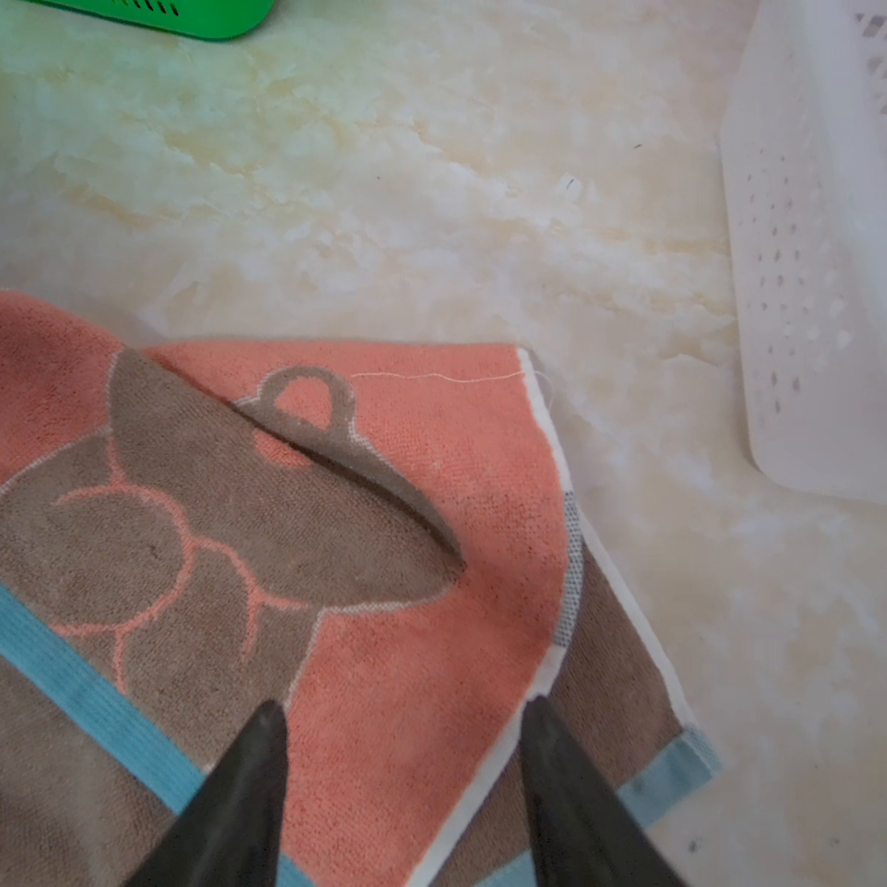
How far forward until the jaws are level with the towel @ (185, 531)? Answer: Around 0.082 metres
